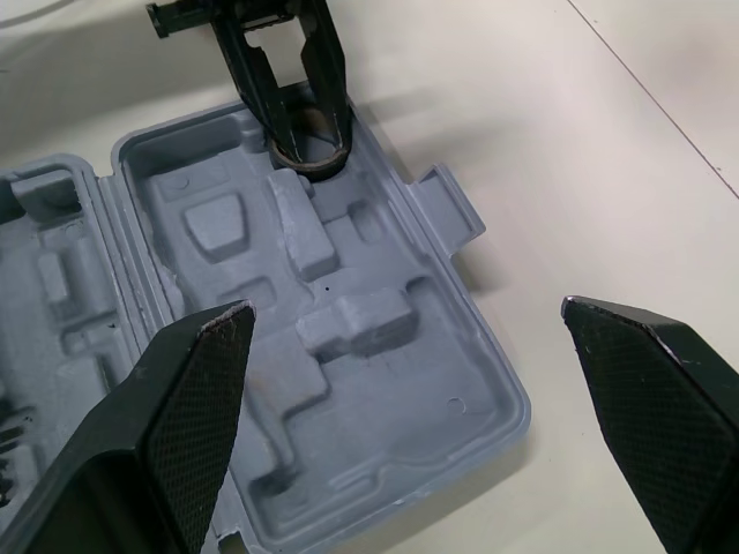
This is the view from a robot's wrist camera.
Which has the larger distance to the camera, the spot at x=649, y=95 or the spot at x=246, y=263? the spot at x=649, y=95
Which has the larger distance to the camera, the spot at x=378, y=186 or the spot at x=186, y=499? the spot at x=378, y=186
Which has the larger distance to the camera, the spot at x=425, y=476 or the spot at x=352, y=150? the spot at x=352, y=150
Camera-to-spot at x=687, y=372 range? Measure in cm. 6.4 centimeters
